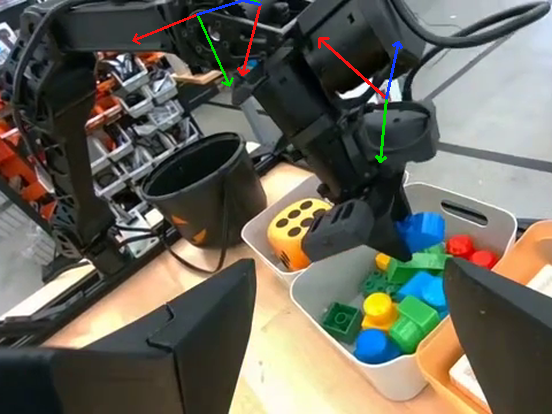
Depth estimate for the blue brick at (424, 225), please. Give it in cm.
About 34.2 cm
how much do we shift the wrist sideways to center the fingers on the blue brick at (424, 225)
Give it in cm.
Right: 9.2 cm
